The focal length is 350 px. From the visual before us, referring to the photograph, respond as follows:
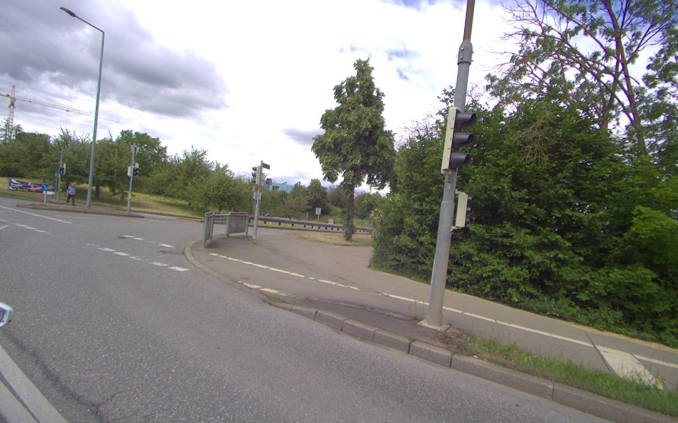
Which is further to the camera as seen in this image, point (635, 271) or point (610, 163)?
point (610, 163)

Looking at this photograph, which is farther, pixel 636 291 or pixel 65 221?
pixel 65 221

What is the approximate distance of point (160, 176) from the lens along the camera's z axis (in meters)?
45.0

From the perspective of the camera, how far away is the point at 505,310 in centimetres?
799

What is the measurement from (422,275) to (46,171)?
38.8 meters

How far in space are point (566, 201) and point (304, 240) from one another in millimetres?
13713

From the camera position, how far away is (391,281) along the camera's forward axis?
378 inches

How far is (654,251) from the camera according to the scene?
792 centimetres

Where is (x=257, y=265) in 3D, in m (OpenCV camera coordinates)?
(-2.19, 1.13, 9.18)

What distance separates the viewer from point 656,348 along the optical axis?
6593 mm

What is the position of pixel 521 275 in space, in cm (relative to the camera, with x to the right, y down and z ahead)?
(439, 128, 846)

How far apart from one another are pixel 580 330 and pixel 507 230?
2.61 metres

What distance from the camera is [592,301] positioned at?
27.1 feet

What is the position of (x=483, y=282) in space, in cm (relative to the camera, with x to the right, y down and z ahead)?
(375, 156, 915)

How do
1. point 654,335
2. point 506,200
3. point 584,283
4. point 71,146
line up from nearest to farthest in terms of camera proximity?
point 654,335
point 584,283
point 506,200
point 71,146

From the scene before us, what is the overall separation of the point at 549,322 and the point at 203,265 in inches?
308

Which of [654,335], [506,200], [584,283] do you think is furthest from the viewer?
[506,200]

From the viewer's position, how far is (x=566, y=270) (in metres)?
8.12

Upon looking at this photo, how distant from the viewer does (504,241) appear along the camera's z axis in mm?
8768

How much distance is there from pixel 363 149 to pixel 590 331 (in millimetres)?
15673

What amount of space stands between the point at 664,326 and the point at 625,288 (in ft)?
3.01

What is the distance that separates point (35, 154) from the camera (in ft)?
121

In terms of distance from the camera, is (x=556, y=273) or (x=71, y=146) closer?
(x=556, y=273)
